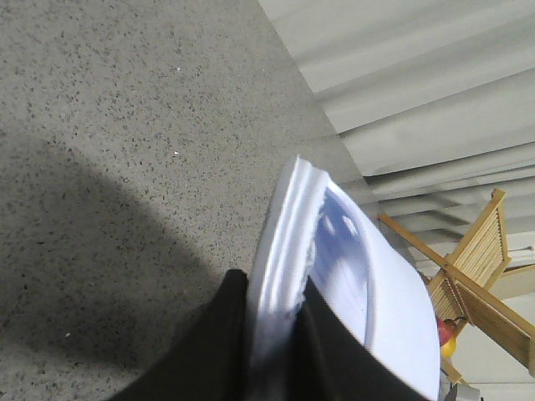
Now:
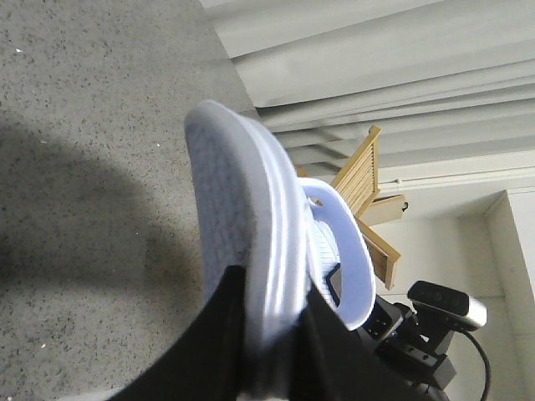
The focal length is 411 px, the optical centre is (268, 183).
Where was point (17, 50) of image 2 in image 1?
[175, 152]
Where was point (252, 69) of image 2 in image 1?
[360, 142]
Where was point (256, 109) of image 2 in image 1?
[364, 178]
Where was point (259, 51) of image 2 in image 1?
[366, 124]
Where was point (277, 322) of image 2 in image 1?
moved
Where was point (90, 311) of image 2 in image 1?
hidden
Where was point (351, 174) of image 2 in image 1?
[475, 241]
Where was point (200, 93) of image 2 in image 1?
hidden
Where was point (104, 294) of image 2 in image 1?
hidden
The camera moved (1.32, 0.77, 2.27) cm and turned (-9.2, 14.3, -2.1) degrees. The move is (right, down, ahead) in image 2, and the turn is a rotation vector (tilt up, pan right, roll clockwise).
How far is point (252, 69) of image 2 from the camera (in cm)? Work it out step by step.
Match in image 1: (360, 142)
Lens distortion: small
Corrected for the turn = (360, 142) rotated by (9.2, -14.3, 2.1) degrees = (260, 77)
Parallax in x = 260 − 252 = 8 px, too small to triangulate
Depth ≈ 82.2 cm
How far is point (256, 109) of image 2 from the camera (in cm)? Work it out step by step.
Match in image 1: (364, 178)
Lens distortion: small
Corrected for the turn = (364, 178) rotated by (9.2, -14.3, 2.1) degrees = (261, 114)
Parallax in x = 261 − 256 = 5 px, too small to triangulate
Depth ≈ 96.0 cm
